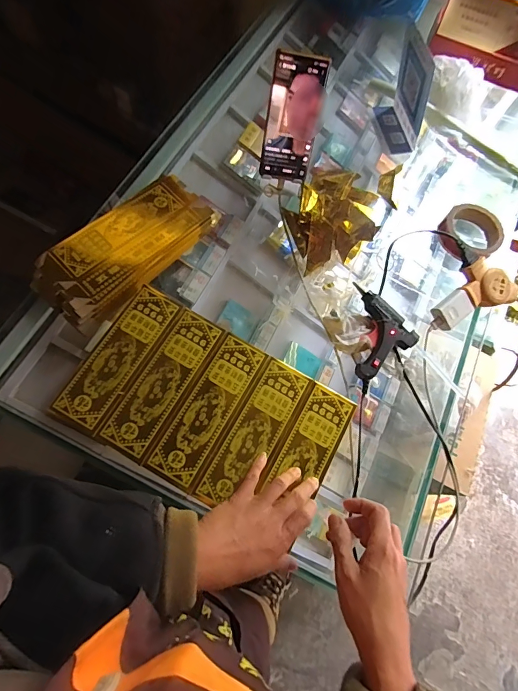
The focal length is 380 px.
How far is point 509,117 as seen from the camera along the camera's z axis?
99.5 centimetres

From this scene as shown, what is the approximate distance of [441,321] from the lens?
22.44 inches

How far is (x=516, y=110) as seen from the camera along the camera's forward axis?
38.55 inches

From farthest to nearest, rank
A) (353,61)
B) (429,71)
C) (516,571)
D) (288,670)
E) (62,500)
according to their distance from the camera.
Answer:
(516,571), (288,670), (353,61), (429,71), (62,500)

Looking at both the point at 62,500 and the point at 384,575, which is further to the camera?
the point at 384,575

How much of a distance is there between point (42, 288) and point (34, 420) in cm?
17.5

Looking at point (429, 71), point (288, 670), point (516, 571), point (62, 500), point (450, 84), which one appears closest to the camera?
point (62, 500)

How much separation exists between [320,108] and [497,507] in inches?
53.82

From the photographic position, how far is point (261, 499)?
0.406 metres

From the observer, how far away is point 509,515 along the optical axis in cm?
129.3

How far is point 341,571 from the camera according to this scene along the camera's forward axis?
359mm

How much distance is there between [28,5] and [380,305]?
1426 mm

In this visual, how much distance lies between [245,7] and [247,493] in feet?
4.066

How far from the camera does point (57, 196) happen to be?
1.446 metres

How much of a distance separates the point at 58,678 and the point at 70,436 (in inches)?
13.40

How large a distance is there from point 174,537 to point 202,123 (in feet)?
2.186

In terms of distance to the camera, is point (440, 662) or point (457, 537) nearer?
point (440, 662)

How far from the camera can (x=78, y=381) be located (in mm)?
461

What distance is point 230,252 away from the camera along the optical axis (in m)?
0.670

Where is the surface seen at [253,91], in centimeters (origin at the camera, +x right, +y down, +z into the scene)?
(-1.1, -49.0, 73.9)

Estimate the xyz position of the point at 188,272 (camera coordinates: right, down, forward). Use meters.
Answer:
(-0.115, -0.119, 0.625)

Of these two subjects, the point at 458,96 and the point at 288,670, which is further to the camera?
the point at 288,670

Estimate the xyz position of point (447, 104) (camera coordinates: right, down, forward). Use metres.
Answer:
(0.352, -0.450, 0.716)
